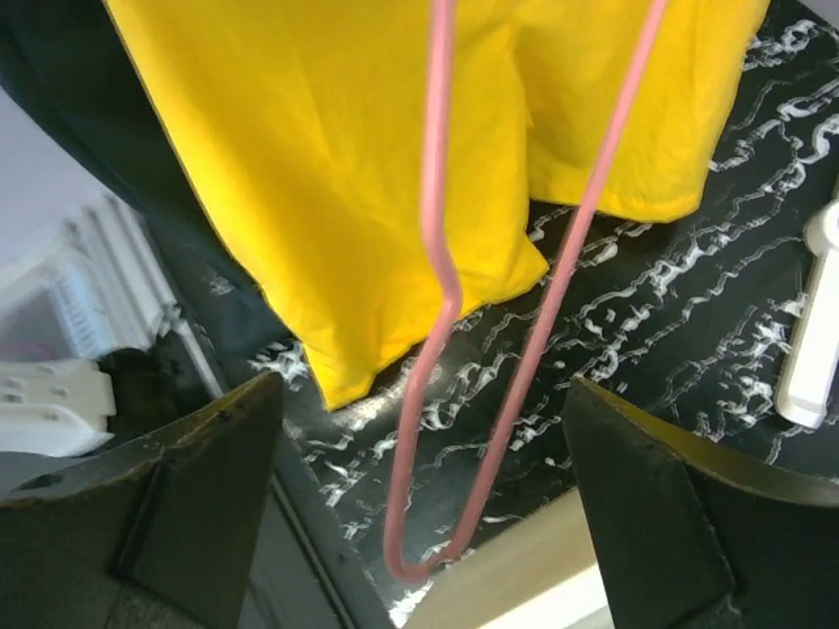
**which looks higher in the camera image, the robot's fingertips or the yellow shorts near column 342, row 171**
The yellow shorts near column 342, row 171

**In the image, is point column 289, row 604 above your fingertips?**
No

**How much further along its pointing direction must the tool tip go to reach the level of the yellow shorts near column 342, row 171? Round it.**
About 17 cm

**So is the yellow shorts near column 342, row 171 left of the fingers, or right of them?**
Left

